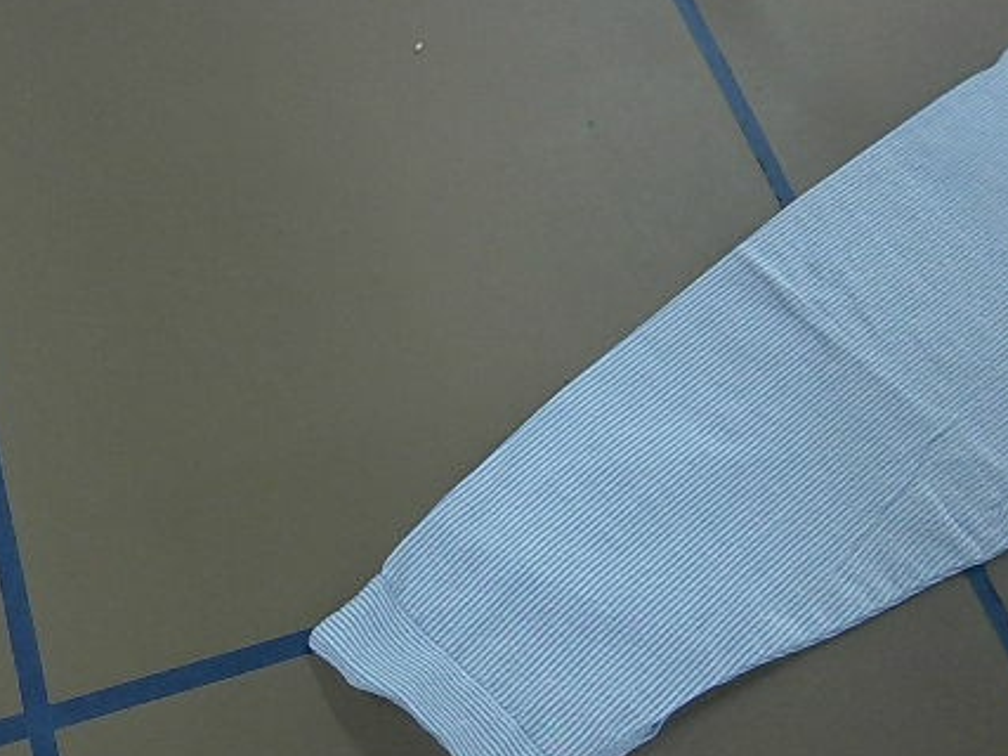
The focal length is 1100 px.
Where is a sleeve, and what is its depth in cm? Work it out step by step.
Position in the image: (869, 402)
Opposite edges: (687, 289), (902, 597)
Apparent size = sqrt((902 - 687)^2 + (597 - 289)^2) = 376 px
Physical size: about 16.6 cm
Distance = focal length * physical size / apparent size = 1100 * 16.6 / 376 = 48.6 cm
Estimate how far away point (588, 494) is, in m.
0.481
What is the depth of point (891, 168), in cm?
56.0
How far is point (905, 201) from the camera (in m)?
0.553
